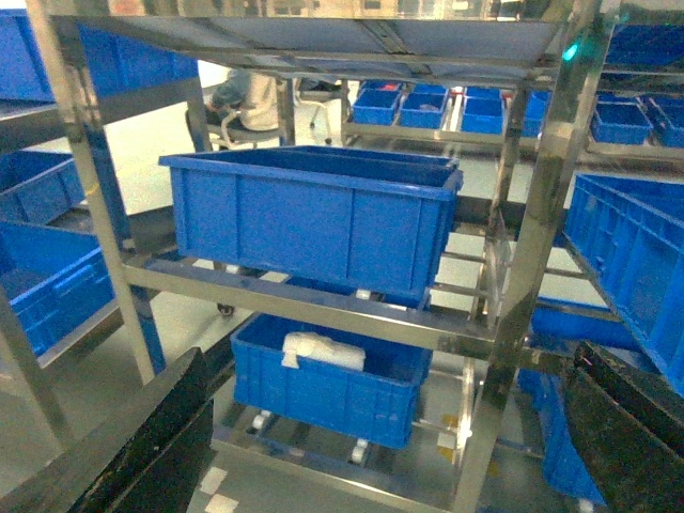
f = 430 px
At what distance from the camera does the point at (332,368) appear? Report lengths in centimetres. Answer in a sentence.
The point at (332,368) is at a depth of 89.0 cm.
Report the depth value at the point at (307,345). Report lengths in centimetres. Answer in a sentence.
From the lens, the point at (307,345) is about 90.9 cm away.
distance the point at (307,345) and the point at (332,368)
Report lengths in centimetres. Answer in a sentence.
The point at (307,345) and the point at (332,368) are 7.2 cm apart.
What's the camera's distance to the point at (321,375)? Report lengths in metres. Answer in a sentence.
From the lens, the point at (321,375) is about 0.905 m away.
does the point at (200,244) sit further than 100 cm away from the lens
No.
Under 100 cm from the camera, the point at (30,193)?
No.
